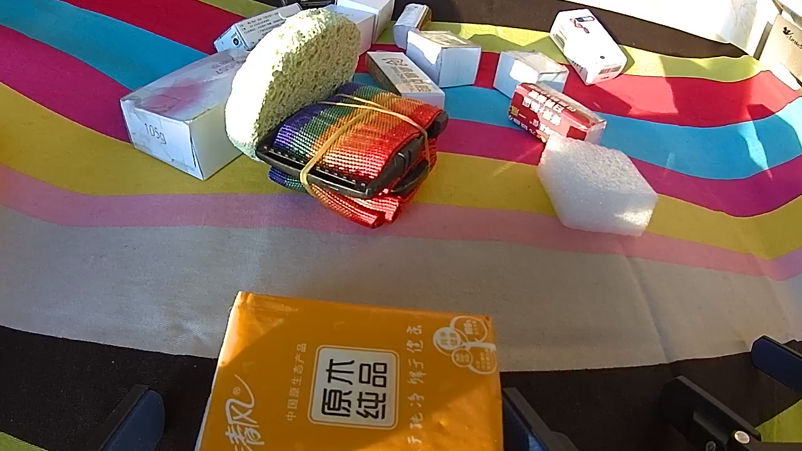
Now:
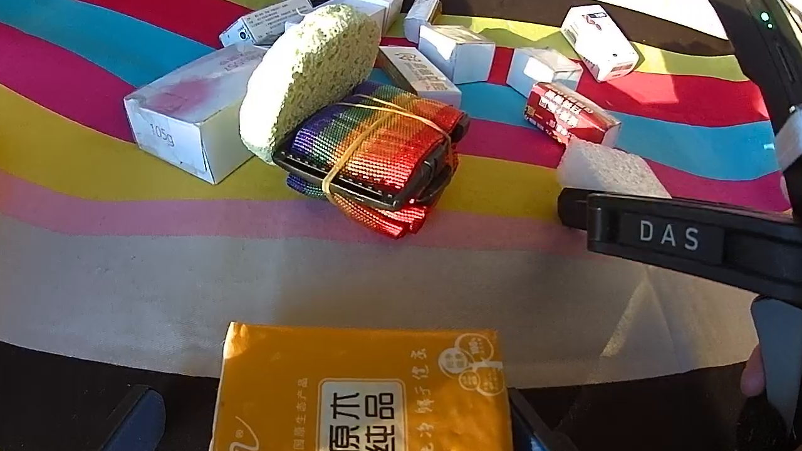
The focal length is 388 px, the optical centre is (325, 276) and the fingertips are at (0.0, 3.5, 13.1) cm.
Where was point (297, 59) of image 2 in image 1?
[277, 58]
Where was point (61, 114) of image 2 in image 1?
[62, 114]
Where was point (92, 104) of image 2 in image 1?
[91, 106]
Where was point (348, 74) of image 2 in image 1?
[329, 74]
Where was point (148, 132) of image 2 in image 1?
[142, 131]
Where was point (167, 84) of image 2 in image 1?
[161, 86]
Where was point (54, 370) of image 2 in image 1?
[46, 350]
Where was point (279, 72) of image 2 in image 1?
[260, 72]
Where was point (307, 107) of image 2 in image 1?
[289, 105]
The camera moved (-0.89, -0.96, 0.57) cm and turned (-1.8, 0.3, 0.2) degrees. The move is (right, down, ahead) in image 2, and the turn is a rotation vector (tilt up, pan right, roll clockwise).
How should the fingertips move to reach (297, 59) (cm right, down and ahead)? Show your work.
In image 1: (277, 58)
Lens distortion: too large to triangulate
Depth by eye: about 11.7 cm
Right of the camera: about -1.0 cm
Down from the camera: about -7.4 cm
From the fingertips = (right, down, depth) - fingertips = (-1.0, -7.4, 11.7) - (0.0, 3.5, 13.1) = (-1.0, -10.9, -1.4) cm
Between the fingers? no
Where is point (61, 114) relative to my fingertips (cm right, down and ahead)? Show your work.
In image 1: (62, 114)
Lens distortion: too large to triangulate
Depth by eye: about 16.8 cm
Right of the camera: about -15.0 cm
Down from the camera: about -9.2 cm
From the fingertips = (right, down, depth) - fingertips = (-15.0, -9.2, 16.8) - (0.0, 3.5, 13.1) = (-15.0, -12.7, 3.7) cm
Between the fingers? no
